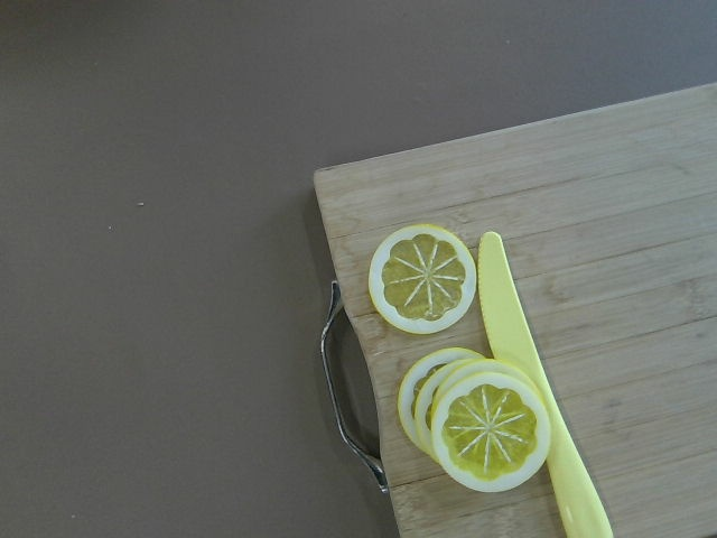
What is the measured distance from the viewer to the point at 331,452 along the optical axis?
286 millimetres

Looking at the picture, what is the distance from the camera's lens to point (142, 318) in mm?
295

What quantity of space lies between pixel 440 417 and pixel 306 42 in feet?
0.772

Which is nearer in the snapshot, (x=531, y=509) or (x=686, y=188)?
(x=531, y=509)

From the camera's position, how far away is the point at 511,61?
322mm

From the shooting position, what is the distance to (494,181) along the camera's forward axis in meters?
0.295

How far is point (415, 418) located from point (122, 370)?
0.536 ft

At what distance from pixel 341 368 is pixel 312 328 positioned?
2.7 centimetres

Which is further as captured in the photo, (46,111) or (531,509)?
(46,111)

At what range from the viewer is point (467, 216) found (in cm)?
29.1

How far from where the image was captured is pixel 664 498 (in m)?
0.272

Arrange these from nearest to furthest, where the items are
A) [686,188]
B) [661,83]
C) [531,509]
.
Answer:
[531,509], [686,188], [661,83]

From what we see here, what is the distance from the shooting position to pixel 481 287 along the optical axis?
0.925ft

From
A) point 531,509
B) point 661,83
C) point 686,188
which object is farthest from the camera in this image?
point 661,83

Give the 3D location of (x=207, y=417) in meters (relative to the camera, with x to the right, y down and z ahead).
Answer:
(-0.083, 0.080, 0.288)

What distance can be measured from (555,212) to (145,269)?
235 millimetres

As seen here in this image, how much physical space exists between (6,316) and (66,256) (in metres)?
0.047

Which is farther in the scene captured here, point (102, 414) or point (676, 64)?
point (676, 64)

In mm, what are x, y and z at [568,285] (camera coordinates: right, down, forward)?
(115, 7, 287)

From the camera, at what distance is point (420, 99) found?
31.8 cm

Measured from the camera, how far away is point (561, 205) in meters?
0.294

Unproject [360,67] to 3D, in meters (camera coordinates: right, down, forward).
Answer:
(0.001, -0.126, 0.320)

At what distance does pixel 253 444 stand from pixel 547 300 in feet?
0.587
